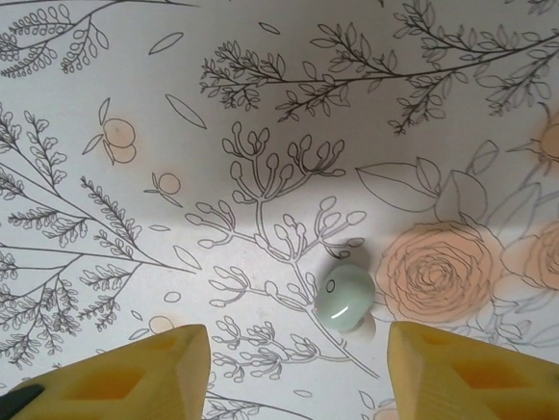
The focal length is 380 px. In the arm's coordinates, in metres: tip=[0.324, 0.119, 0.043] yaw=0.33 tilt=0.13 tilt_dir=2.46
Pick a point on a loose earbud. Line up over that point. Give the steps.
Loose earbud: pixel (345, 297)
Going straight down, the gripper lands at: (304, 274)
Offset right in the picture ~ 0.013 m
Offset up in the picture ~ 0.000 m
Picture right, in the arm's axes = (cos(yaw), sin(yaw)) = (cos(0.33), sin(0.33)) = (0.946, 0.324)
Picture up, in the arm's axes = (-sin(yaw), cos(yaw)) = (-0.324, 0.946)
Move = offset right * picture right + offset up * picture up = 0.013 * (0.946, 0.324) + 0.000 * (-0.324, 0.946) = (0.012, 0.004) m
Target = tip + move = (0.324, 0.119) + (0.012, 0.004) = (0.336, 0.123) m
Distance to move = sqrt(0.012**2 + 0.004**2) = 0.013 m
Lined up before moving (within 0.02 m)? 0.013 < 0.02, so yes
